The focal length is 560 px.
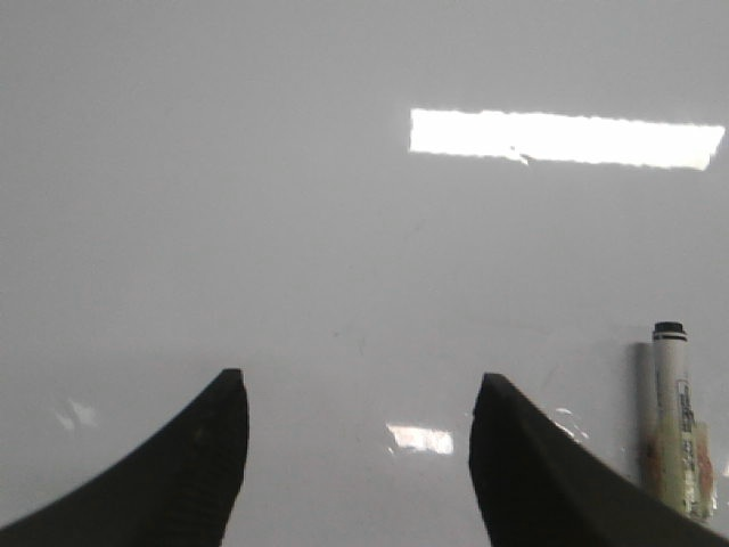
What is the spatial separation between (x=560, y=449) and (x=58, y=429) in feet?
0.884

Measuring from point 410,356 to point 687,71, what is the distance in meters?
0.248

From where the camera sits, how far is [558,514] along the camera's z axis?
7.4 centimetres

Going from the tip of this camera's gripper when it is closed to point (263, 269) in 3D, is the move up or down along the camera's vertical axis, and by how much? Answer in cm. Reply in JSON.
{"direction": "up", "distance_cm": 2.3}

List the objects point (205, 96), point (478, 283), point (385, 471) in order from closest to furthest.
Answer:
point (385, 471), point (478, 283), point (205, 96)

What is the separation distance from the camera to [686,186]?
0.326m

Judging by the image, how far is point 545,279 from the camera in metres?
0.306

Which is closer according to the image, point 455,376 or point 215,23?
point 455,376

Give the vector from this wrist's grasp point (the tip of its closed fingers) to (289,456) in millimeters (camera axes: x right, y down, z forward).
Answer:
(-37, 69, 163)

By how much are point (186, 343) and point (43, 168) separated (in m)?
0.127

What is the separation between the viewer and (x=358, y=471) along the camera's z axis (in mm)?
278

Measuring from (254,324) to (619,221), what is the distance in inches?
8.24

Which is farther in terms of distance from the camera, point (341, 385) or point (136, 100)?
point (136, 100)

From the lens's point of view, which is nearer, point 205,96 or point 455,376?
point 455,376

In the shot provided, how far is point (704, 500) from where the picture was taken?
271mm

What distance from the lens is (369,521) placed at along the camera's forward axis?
0.895 feet

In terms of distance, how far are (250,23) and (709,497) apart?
35.7 cm

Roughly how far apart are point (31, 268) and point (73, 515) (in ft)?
0.894

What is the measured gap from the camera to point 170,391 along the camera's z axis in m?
0.284

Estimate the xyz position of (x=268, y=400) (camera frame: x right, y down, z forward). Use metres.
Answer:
(-0.049, 0.076, 0.285)

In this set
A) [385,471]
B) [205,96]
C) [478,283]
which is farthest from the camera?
[205,96]

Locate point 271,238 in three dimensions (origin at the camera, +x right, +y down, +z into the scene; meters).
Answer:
(-0.051, -0.007, 0.306)

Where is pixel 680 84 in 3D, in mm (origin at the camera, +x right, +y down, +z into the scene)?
(193, -101, 347)

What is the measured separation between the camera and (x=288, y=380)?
287 mm

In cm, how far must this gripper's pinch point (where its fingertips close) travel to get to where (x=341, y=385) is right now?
17.6

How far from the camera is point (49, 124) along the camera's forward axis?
0.317 meters

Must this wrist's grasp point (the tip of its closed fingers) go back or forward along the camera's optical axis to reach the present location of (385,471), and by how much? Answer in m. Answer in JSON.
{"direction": "forward", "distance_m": 0.162}
